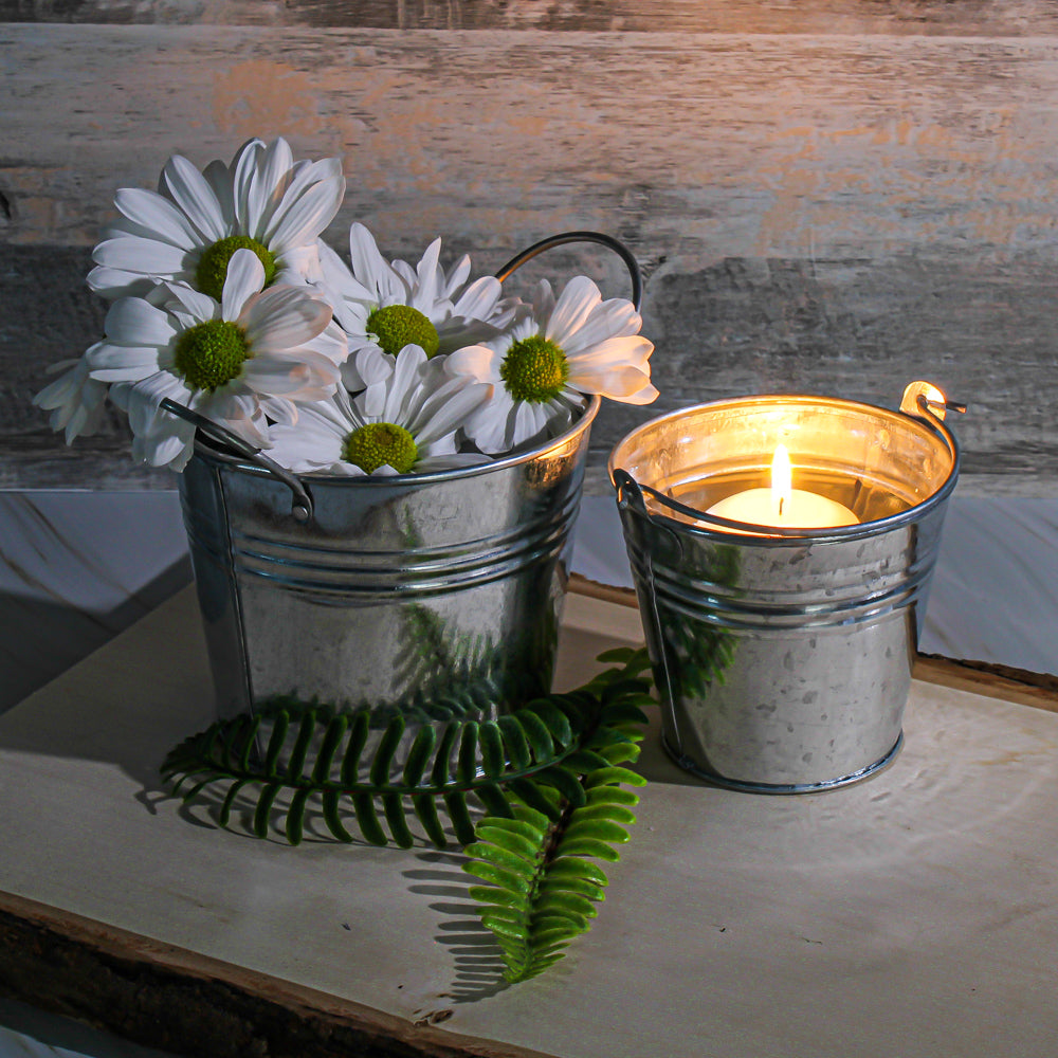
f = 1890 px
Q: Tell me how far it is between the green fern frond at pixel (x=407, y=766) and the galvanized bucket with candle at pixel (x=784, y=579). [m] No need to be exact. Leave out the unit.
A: 0.12
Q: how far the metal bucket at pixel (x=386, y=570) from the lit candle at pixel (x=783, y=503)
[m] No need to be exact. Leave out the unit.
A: 0.13
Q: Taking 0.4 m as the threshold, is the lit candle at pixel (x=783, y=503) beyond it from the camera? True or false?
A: True
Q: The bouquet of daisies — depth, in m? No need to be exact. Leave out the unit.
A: 0.51
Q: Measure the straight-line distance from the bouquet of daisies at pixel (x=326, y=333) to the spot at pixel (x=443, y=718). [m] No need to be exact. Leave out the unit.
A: 0.12
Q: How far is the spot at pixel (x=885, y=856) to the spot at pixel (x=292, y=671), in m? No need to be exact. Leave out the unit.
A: 0.18
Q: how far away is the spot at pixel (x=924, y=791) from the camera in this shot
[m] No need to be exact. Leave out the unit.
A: 0.56
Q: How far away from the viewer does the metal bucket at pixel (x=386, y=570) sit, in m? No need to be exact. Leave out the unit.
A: 0.52
